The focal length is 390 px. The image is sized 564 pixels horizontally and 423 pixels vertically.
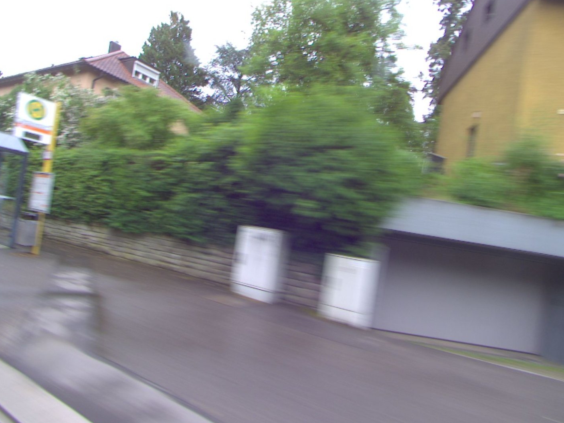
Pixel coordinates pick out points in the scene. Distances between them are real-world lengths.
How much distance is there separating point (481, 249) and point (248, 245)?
221 inches

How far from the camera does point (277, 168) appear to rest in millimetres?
6727

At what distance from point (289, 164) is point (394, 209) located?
1855mm

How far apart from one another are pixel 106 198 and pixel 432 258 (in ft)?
28.1

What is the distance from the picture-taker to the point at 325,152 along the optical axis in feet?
20.8

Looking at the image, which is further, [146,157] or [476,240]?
[146,157]

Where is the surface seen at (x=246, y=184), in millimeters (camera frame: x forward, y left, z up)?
(8061, 738, 533)

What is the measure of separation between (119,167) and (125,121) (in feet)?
5.78

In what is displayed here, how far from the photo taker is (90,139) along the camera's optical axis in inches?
553

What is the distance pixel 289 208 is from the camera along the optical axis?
6.83m

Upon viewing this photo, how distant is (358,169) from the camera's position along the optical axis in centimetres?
605

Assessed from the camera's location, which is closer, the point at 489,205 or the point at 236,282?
the point at 236,282

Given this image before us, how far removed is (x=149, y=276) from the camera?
8068 millimetres

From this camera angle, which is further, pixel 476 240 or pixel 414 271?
pixel 414 271

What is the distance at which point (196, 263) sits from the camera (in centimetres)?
875

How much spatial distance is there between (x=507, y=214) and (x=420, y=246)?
2050mm

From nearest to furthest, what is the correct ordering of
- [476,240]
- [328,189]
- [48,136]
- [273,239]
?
[328,189] < [273,239] < [476,240] < [48,136]

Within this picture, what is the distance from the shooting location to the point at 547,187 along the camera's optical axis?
8.58 m

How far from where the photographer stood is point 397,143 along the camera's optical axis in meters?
6.24

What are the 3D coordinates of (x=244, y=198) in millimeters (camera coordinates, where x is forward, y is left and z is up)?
(8148, 785, 260)

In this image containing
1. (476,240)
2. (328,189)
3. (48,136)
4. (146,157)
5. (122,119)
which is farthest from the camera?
(122,119)

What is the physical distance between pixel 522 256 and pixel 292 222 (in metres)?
5.78

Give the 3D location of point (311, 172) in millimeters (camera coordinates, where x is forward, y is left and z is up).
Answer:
(6404, -466, 608)
